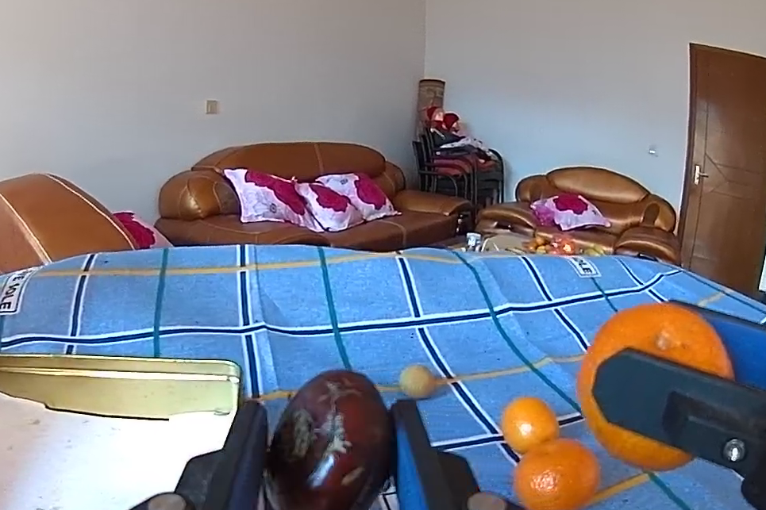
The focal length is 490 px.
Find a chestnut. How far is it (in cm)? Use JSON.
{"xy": [329, 460], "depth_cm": 10.0}
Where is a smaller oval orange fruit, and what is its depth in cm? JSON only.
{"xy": [527, 423], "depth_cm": 27.3}
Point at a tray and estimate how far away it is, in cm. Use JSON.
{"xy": [178, 392], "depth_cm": 29.2}
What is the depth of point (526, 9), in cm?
362.3
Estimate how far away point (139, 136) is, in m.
2.504
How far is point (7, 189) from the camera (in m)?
1.207
